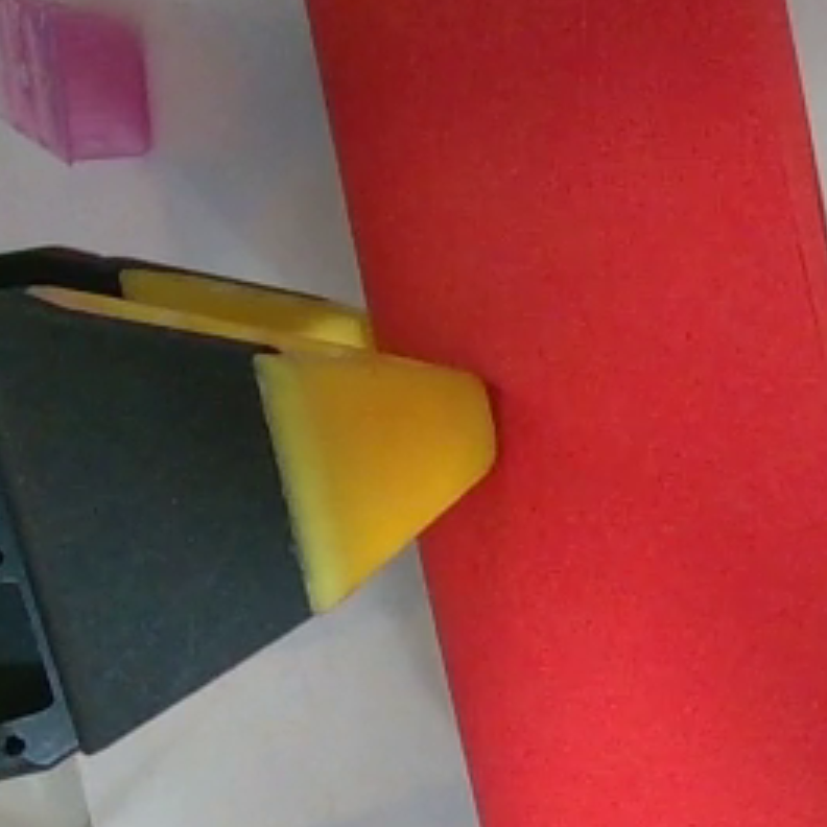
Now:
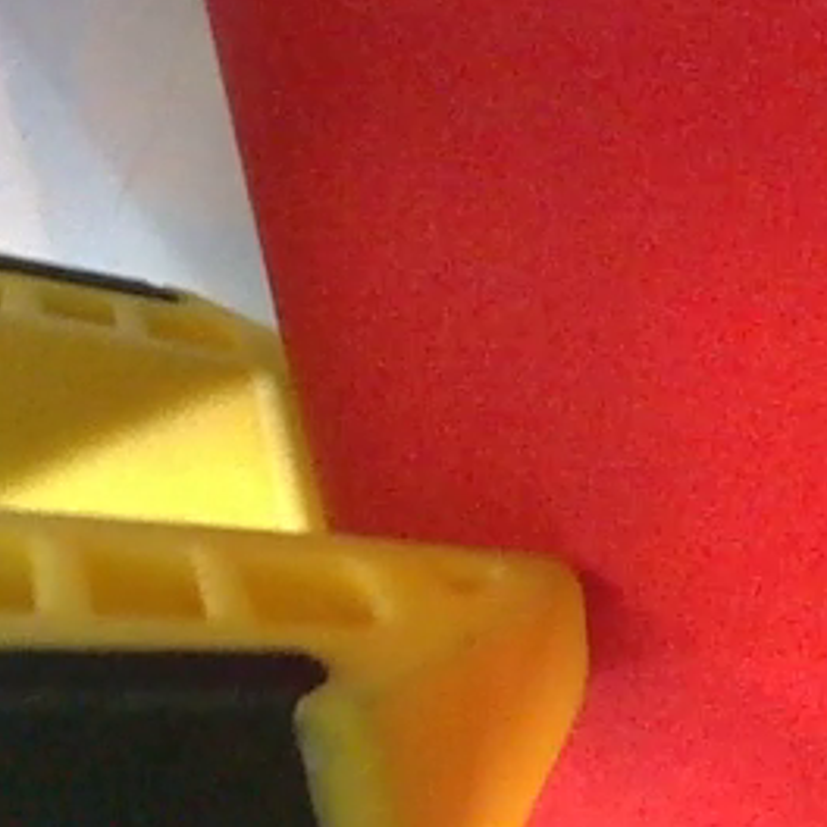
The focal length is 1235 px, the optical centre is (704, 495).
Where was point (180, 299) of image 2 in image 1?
[315, 291]
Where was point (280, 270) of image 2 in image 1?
[376, 246]
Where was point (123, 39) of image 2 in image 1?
[284, 156]
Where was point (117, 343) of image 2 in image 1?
[277, 296]
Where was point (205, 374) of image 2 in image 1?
[329, 319]
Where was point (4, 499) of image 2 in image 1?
hidden
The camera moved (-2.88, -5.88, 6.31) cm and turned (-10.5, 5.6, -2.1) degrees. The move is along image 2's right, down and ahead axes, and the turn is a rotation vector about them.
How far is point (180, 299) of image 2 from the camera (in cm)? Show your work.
Same point in image 1: (315, 291)
Lens distortion: small
With the camera's turn undone = (315, 291) rotated by (10.5, -5.6, 2.1) degrees = (166, 17)
Shift in y = 17 - 299 = -282 px
Pixels from centre = 17 - 495 = -478 px
Depth = (focal length × move down - pixels from centre × move ahead) / shift = (1235 × (-5.88) - (-478) × 6.31) / (-282) = (-7261.8 - (-3016.18)) / (-282) = -4245.62 / (-282) = 15.1 cm
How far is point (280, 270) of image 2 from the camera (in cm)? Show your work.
Same point in image 1: (376, 246)
Lens distortion: small
With the camera's turn undone = (376, 246) rotated by (10.5, -5.6, 2.1) degrees = (234, -30)
Shift in y = -30 - 270 = -300 px
Pixels from centre = -30 - 495 = -525 px
Depth = (focal length × move down - pixels from centre × move ahead) / shift = (1235 × (-5.88) - (-525) × 6.31) / (-300) = (-7261.8 - (-3312.75)) / (-300) = -3949.05 / (-300) = 13.2 cm
